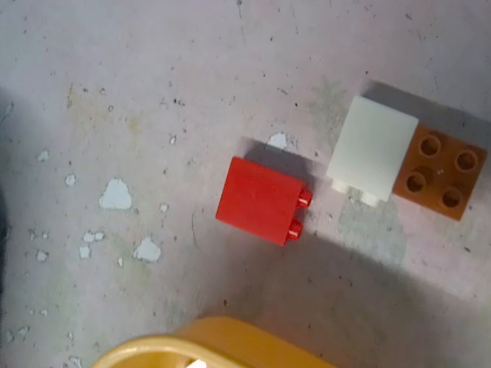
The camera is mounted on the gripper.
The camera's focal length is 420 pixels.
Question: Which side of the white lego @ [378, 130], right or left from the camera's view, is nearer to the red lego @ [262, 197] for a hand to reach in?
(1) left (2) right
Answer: (1) left

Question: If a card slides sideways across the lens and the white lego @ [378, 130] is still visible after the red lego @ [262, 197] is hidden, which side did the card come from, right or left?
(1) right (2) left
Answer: (2) left

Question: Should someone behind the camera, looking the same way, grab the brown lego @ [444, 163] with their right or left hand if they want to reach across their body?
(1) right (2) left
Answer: (2) left

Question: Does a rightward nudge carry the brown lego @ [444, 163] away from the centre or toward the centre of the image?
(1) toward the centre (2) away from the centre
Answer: (2) away from the centre

